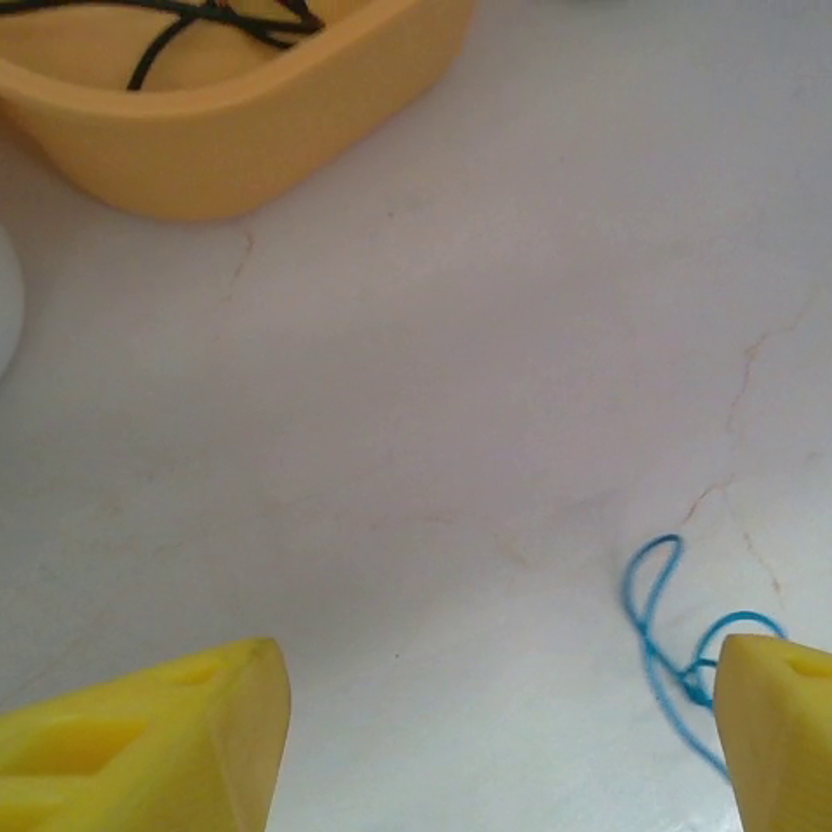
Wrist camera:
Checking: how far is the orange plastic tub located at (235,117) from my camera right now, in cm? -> 15 centimetres
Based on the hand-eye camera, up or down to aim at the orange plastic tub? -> up
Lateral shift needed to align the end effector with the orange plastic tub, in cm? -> left: 6 centimetres
